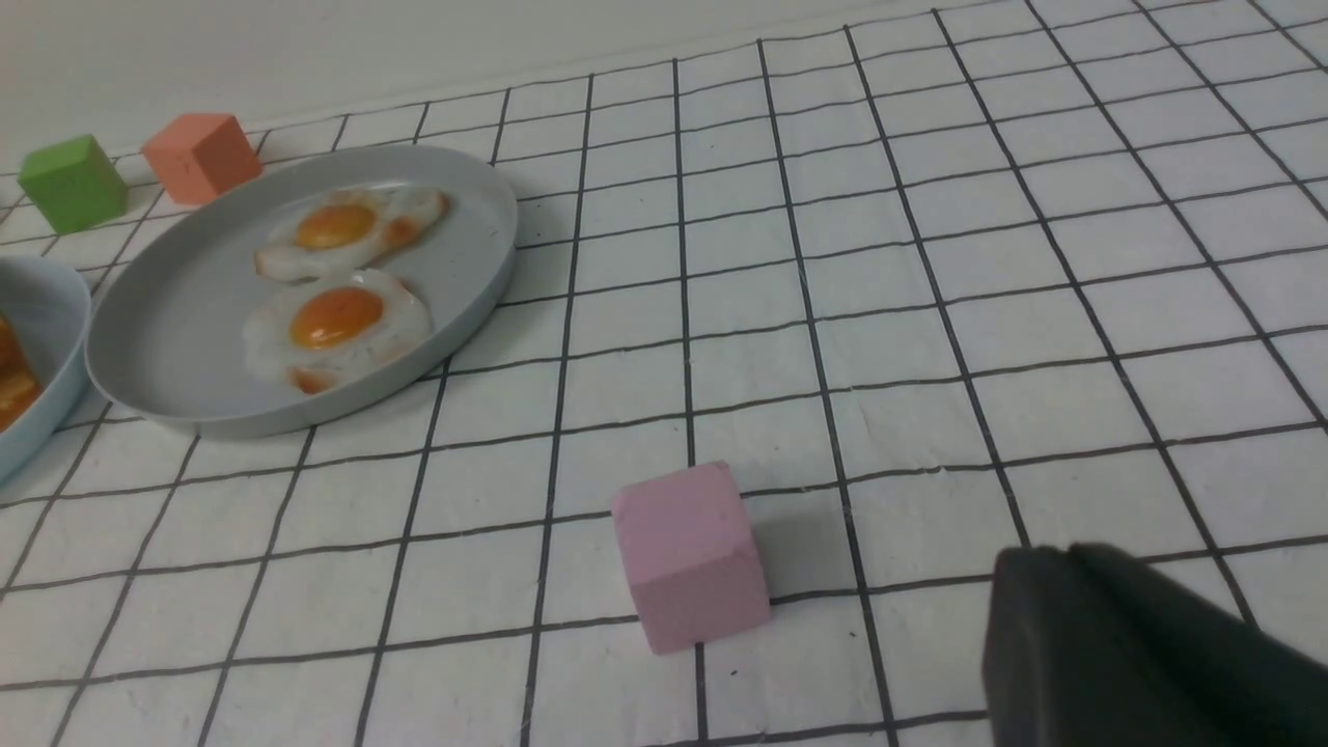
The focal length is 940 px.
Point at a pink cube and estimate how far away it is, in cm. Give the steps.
Pixel: (680, 517)
Edge pixels: (666, 475), (713, 638)
Apparent size = sqrt((713 - 666)^2 + (638 - 475)^2) = 170 px
Actual size: about 4.7 cm
Depth = focal length * actual size / apparent size = 940 * 4.7 / 170 = 26.0 cm
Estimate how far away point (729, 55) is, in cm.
51.7
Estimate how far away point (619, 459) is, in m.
0.317
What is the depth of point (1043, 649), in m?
0.089
